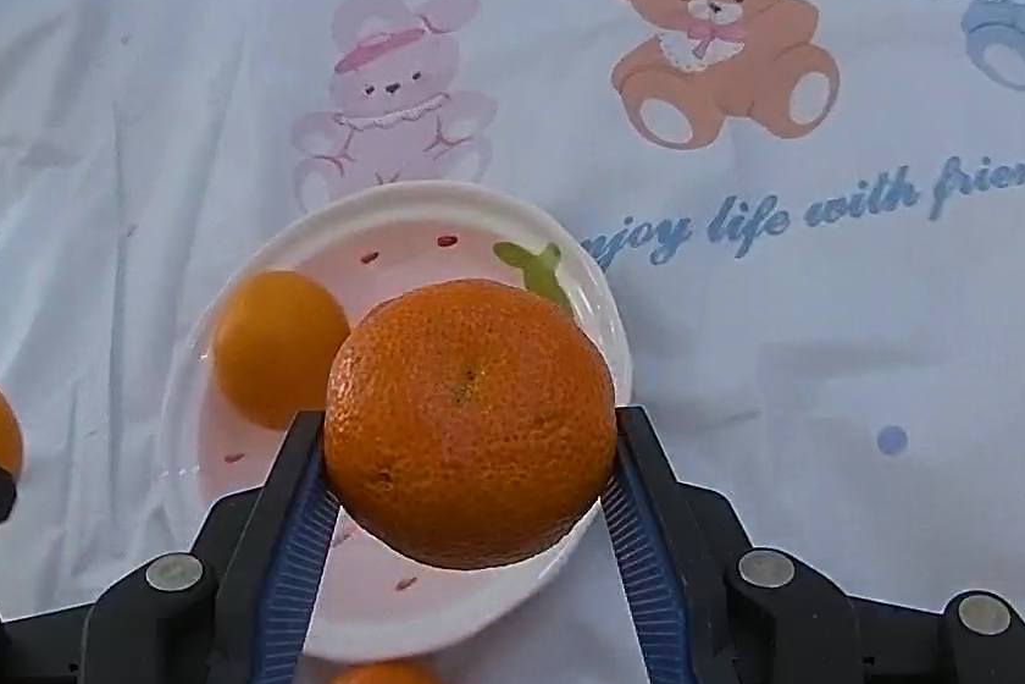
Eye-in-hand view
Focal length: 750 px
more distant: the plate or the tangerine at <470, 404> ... the plate
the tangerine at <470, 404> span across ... 4.2 cm
